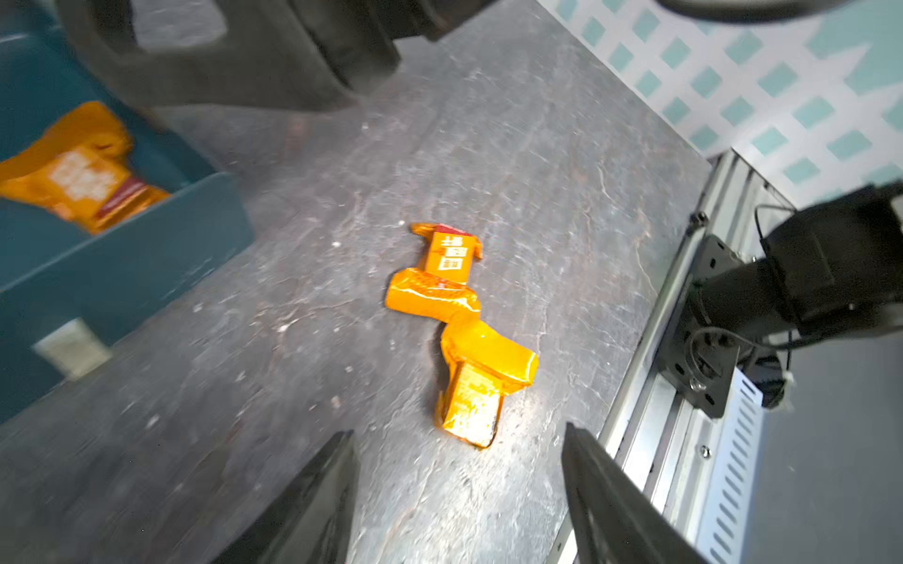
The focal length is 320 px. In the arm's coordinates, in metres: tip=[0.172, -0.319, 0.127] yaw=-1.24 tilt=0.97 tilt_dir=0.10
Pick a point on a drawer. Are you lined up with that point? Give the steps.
Drawer: pixel (122, 263)
Going straight down, the gripper lands at: (397, 446)
Gap right in the image ≈ -0.141 m
Gap up in the image ≈ 0.073 m
Image right, in the arm's axes = (cos(yaw), sin(yaw)) = (cos(-1.24), sin(-1.24)) = (0.325, -0.946)
Image up, in the arm's axes = (-sin(yaw), cos(yaw)) = (0.946, 0.325)
Move = gap right * image right + gap up * image up = -0.141 * (0.325, -0.946) + 0.073 * (0.946, 0.325) = (0.023, 0.157) m
New position = tip + move = (0.172, -0.319) + (0.023, 0.157) = (0.195, -0.162) m
Distance to move = sqrt(0.023^2 + 0.157^2) = 0.159 m
Lined up (within 0.02 m)? 0.159 >= 0.02, so no
